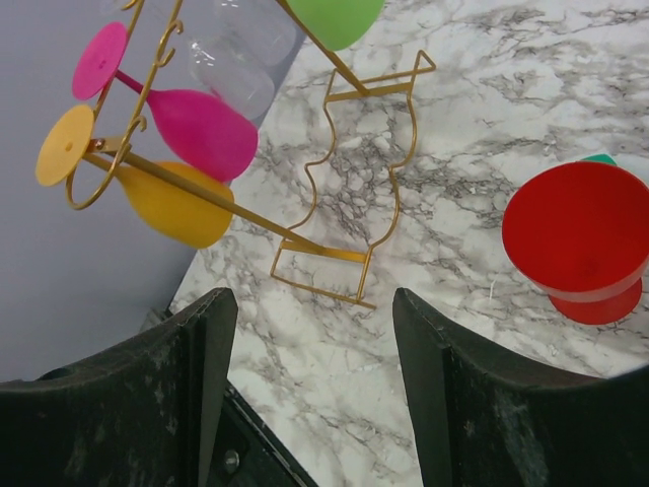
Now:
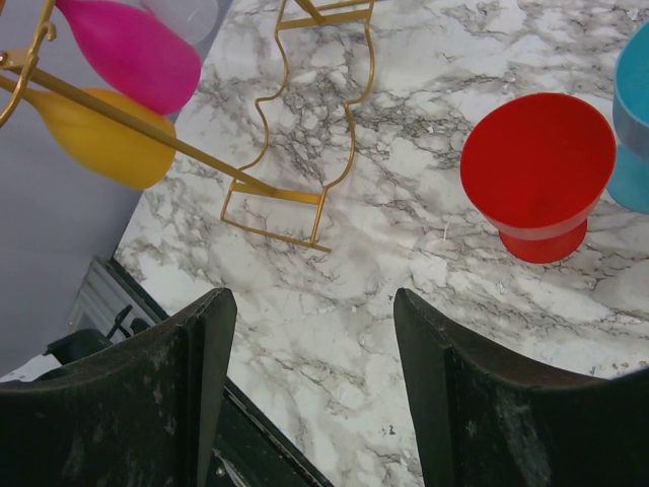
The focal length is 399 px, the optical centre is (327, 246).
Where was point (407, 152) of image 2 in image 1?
[450, 212]
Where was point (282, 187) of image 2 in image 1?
[329, 245]
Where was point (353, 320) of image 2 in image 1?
[398, 378]
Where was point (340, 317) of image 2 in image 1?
[385, 374]
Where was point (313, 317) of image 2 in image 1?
[359, 373]
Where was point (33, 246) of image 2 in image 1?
[100, 297]
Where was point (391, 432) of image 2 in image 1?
out of view
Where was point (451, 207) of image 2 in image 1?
[496, 266]
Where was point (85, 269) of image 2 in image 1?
[142, 319]
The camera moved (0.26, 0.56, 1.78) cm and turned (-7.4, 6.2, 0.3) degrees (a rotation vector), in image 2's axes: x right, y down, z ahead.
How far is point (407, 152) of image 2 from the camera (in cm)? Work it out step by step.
Match in image 1: (450, 212)
Lens distortion: small
Without the rotation = (450, 212) rotated by (7.4, -6.2, -0.3) degrees = (406, 160)
Disparity in y = 160 - 152 = 8 px, too small to triangulate
Depth by eye: about 46.2 cm
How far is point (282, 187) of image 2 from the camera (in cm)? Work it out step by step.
Match in image 1: (329, 245)
Lens distortion: small
Without the rotation = (329, 245) rotated by (7.4, -6.2, -0.3) degrees = (285, 193)
Disparity in y = 193 - 187 = 6 px, too small to triangulate
Depth by eye: about 55.2 cm
